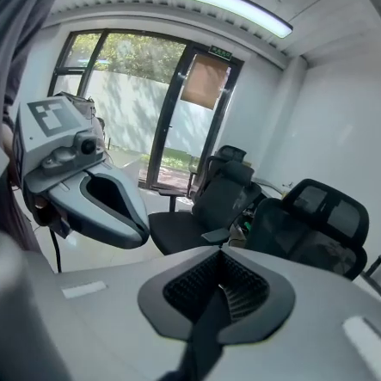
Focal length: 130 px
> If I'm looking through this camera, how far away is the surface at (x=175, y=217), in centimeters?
114.8 cm
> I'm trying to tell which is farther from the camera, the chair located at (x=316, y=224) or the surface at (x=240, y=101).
the surface at (x=240, y=101)
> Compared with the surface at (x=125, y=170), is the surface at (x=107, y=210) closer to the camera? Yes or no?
yes
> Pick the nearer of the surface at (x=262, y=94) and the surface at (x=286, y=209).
the surface at (x=286, y=209)
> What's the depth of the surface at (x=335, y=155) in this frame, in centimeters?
72.8 cm
